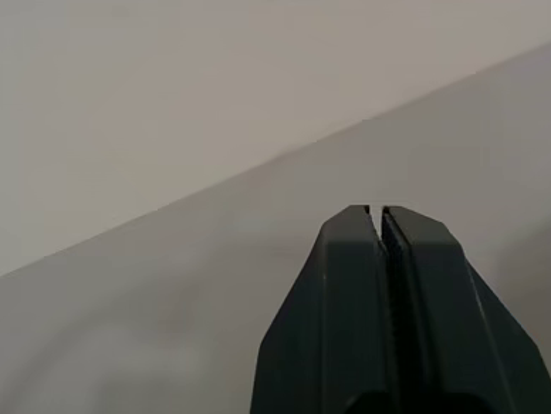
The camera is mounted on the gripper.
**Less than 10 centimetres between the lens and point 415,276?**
yes

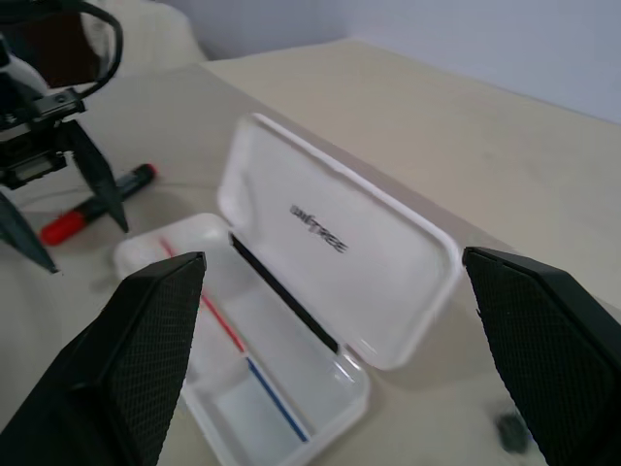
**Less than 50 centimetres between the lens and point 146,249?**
yes

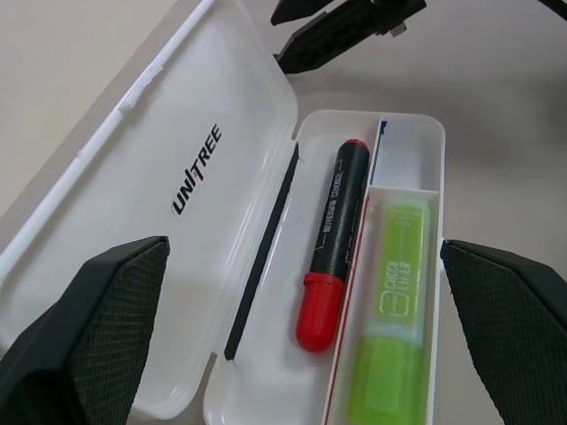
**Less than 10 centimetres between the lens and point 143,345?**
yes

